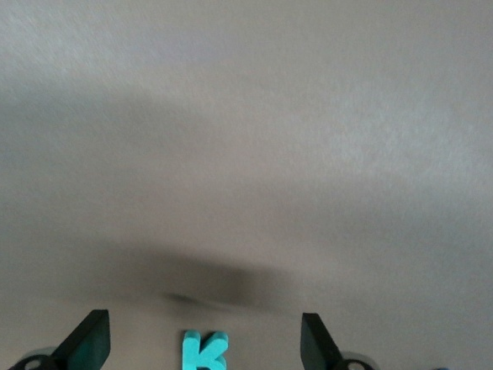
The up/down offset of the teal letter from the tool axis, in the gripper frame, is 2.6cm down.
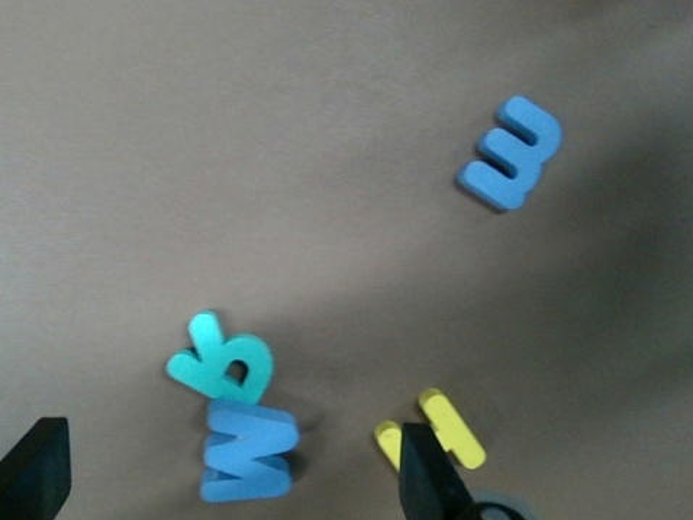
The up/down offset of the teal letter from the tool axis, in the gripper frame, is 1.6cm up.
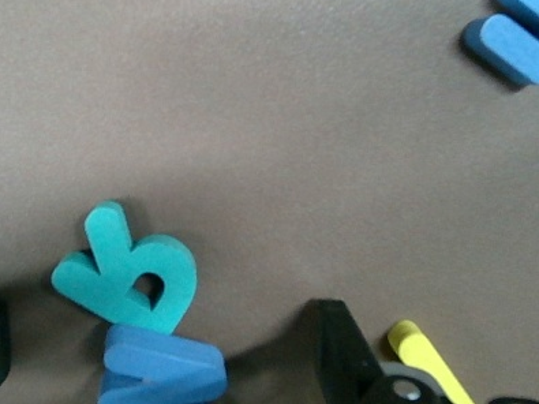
The up/down offset of the teal letter near <127, 269> from the tool axis, in the gripper frame, is 2.9cm up.
